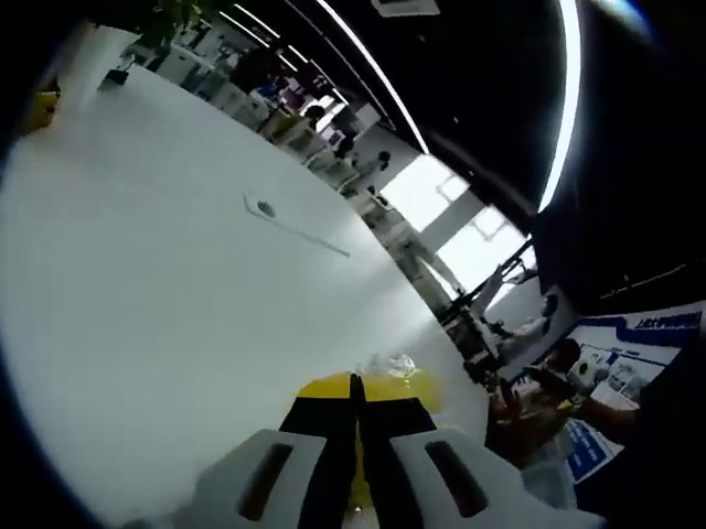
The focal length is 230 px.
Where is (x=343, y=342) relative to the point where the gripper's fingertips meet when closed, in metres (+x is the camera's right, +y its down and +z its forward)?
(-0.015, 0.050, 0.168)

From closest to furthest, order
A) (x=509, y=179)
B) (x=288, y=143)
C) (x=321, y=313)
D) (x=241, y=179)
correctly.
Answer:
(x=321, y=313) → (x=241, y=179) → (x=288, y=143) → (x=509, y=179)

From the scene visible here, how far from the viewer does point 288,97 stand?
97.97 inches

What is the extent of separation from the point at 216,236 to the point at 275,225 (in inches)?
5.68

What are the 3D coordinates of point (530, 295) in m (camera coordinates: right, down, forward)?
(3.442, 0.622, 3.704)

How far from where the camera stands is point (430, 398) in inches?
10.48

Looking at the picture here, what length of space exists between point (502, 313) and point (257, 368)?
4845 mm

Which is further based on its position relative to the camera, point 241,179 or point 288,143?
point 288,143

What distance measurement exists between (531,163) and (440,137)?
7.352 ft

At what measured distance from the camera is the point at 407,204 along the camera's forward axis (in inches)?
215.78

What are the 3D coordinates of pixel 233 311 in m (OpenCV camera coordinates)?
(-0.112, 0.042, 0.188)

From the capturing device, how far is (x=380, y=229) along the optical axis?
4.865 m

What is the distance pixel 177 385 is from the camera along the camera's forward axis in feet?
0.330

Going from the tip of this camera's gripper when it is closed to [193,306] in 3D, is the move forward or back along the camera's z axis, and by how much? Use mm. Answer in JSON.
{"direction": "forward", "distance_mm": 29}

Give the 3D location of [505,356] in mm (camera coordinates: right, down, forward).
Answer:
(1531, 948, 1923)

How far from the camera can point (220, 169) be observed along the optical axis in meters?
0.338

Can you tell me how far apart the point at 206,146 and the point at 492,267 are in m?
5.092

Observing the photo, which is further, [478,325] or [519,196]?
[519,196]

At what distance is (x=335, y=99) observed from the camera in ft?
19.188

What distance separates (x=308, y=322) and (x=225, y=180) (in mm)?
277

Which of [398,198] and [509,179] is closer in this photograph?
[509,179]

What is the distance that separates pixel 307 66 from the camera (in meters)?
2.188

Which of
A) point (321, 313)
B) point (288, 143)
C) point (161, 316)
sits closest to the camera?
point (161, 316)

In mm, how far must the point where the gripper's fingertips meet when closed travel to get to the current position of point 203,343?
114

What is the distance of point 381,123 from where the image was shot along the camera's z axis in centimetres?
628.7

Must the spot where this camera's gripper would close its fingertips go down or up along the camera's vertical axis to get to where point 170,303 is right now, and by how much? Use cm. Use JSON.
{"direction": "up", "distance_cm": 2.1}

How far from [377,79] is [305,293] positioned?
5774mm
